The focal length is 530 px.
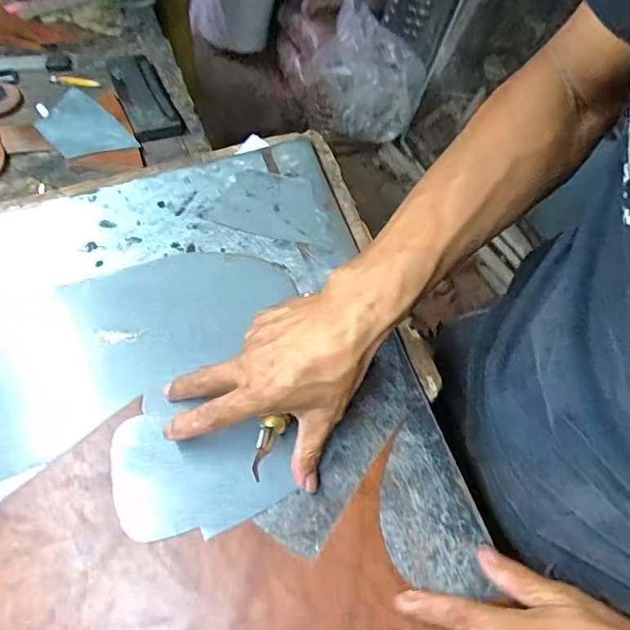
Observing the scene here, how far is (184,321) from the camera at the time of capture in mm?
464

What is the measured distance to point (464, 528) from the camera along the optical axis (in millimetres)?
383

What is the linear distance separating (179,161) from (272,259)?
0.153 m

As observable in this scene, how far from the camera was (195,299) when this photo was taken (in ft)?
1.543

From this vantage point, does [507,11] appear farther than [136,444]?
Yes

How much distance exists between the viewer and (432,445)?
0.412m

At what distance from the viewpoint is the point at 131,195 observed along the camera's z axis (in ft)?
1.709

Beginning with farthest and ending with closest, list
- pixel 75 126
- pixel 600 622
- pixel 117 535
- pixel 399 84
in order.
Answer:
1. pixel 399 84
2. pixel 75 126
3. pixel 117 535
4. pixel 600 622

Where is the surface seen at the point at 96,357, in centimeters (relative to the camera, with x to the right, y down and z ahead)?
(-18.1, 3.5, 44.1)

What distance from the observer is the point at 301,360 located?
0.350 metres

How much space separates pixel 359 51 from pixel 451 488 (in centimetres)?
161.4

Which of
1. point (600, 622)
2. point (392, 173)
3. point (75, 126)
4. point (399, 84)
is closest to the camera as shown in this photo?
point (600, 622)

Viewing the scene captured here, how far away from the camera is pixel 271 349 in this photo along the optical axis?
0.359m

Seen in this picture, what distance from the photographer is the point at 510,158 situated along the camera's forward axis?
355 millimetres

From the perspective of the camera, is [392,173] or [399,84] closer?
[399,84]

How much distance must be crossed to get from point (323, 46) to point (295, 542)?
1768 millimetres

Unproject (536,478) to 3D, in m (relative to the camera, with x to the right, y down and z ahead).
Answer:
(0.143, 0.106, 0.345)

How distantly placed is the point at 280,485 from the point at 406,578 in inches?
4.27

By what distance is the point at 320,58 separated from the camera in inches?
70.12

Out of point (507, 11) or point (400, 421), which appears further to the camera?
point (507, 11)

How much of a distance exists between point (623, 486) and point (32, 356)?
431 mm

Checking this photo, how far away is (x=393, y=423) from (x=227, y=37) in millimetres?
1873

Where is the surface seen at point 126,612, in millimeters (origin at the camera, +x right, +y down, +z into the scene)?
(-122, 193, 346)
